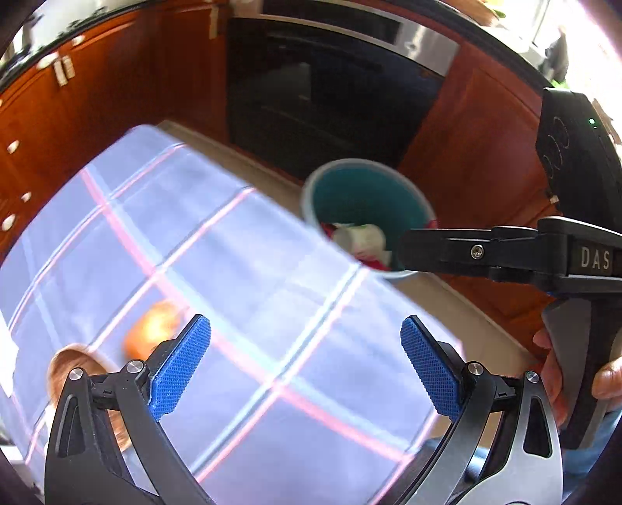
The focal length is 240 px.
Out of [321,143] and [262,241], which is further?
[321,143]

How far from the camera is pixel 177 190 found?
0.852 feet

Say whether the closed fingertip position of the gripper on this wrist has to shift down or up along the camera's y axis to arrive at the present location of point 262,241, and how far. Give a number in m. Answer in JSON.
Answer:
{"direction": "up", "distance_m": 0.047}

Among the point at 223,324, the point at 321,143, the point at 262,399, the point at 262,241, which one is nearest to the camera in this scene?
the point at 262,399

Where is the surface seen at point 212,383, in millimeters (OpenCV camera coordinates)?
(-78, 112, 171)

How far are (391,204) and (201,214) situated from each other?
362mm

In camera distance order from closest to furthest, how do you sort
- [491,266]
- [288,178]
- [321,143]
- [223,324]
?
[491,266] → [223,324] → [321,143] → [288,178]

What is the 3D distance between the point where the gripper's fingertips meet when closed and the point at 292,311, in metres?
0.085

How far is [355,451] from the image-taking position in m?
0.155

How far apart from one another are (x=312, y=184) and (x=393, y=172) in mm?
168

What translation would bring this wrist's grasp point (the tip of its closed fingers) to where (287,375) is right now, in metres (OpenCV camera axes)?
(-0.013, 0.071, 0.055)

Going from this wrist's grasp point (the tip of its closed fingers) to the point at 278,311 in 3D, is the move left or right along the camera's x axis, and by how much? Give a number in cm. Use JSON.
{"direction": "left", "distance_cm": 2.2}

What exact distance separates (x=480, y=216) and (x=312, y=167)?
0.522 metres

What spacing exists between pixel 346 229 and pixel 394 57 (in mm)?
383

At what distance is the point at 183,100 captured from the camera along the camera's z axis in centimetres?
78.6

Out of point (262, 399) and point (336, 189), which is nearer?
point (262, 399)

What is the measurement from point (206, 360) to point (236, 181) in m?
0.205

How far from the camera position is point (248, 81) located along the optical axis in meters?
0.582

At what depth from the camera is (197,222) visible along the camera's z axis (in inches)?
9.58

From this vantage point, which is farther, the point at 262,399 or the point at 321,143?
the point at 321,143

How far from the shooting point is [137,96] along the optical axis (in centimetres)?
71.4

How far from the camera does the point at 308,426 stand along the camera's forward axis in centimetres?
16.5

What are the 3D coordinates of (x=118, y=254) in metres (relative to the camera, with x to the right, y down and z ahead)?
(-0.208, 0.002, 0.210)

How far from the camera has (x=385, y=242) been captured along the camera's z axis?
1.687 ft

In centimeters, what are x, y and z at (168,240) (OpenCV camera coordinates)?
(-14.5, -1.3, 22.8)

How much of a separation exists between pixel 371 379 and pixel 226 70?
860 mm

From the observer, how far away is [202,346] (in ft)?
0.330
